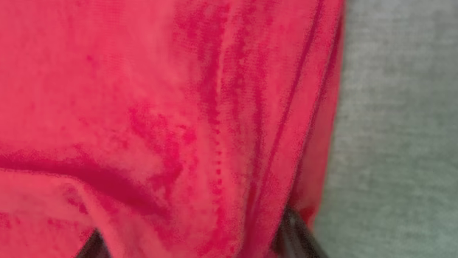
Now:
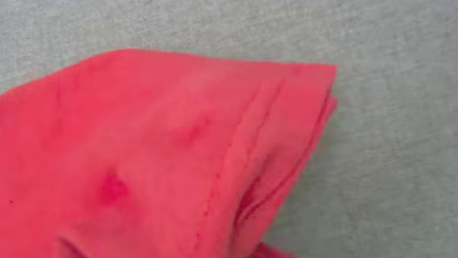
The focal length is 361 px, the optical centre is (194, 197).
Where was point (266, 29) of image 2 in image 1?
out of view
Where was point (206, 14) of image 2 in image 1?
out of view
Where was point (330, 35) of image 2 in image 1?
out of view
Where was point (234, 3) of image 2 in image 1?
out of view
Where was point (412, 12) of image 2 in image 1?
out of view
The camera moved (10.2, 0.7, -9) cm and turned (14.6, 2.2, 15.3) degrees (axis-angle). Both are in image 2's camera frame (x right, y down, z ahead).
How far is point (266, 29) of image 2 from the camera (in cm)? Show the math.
Match in image 1: out of view, so can't triangulate
Estimated depth ≈ 16.0 cm
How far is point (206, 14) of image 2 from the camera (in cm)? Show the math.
Match in image 1: out of view, so can't triangulate
Estimated depth ≈ 16.7 cm
